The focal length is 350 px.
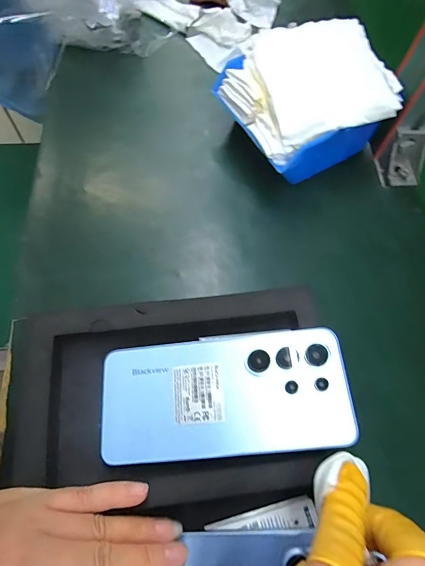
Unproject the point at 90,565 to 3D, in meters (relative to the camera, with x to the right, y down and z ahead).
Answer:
(-0.062, 0.142, 0.174)

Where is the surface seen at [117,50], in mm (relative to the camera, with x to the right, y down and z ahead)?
(-117, -287, 426)

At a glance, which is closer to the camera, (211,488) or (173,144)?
(211,488)

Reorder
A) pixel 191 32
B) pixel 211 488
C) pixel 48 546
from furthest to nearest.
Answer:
pixel 191 32, pixel 211 488, pixel 48 546

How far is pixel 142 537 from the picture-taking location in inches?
7.71

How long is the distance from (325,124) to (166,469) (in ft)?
0.966

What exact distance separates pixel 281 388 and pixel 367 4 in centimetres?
65.8

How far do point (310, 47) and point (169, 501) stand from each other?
39.1cm

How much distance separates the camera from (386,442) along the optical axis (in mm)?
273

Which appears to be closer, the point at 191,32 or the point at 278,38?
the point at 278,38

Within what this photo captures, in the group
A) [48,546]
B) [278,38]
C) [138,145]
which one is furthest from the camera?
[138,145]

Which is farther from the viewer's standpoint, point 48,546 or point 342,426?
point 342,426

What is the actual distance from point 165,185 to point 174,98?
11.9 centimetres

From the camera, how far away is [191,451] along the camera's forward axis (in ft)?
0.743

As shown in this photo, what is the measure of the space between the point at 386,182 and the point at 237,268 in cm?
18.4

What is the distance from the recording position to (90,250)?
0.313 meters

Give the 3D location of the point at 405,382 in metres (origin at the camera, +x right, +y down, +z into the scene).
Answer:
(0.164, 0.085, 0.293)

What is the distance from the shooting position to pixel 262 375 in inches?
9.48

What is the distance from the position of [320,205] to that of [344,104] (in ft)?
0.295

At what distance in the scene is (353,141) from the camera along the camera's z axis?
33.8 cm

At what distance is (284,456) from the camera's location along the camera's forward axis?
22.4 cm

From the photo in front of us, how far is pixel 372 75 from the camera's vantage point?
30.2 centimetres

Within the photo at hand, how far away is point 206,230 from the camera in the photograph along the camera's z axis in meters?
0.332
